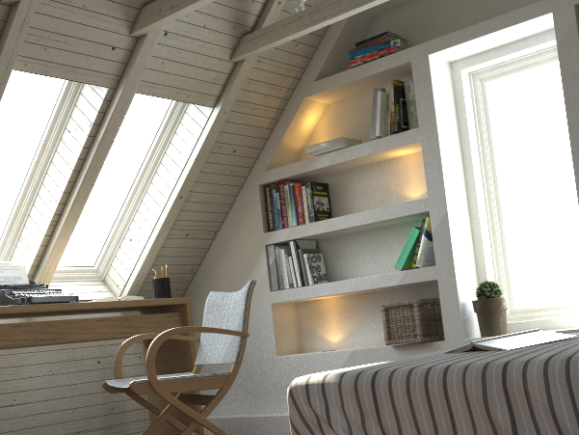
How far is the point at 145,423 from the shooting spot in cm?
463

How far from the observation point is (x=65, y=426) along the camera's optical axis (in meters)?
4.24

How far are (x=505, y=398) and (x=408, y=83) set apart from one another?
2617 millimetres

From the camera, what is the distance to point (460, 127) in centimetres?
409

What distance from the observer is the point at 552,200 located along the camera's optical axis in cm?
395

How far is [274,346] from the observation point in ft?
14.9

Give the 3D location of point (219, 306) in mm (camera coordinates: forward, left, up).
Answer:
(3656, 305, -386)

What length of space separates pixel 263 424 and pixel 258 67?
186 cm

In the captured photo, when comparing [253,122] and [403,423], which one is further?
[253,122]

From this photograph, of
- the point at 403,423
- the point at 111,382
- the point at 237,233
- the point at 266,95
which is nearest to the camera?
the point at 403,423

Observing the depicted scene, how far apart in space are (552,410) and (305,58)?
10.1 feet

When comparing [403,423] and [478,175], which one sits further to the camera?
[478,175]

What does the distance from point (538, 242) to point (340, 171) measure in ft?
3.63

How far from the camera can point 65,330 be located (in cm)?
377

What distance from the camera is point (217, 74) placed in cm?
408

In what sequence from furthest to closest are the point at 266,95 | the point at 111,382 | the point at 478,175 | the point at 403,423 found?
the point at 266,95
the point at 478,175
the point at 111,382
the point at 403,423

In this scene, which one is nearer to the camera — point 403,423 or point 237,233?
point 403,423

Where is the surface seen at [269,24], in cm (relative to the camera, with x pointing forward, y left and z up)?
(404, 9, 90)

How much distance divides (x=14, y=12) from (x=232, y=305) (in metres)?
1.41

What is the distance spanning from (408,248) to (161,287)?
1.26 m

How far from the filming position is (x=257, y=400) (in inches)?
181

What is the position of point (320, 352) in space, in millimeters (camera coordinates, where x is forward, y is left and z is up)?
(4336, -159, -697)

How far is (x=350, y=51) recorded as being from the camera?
14.1ft
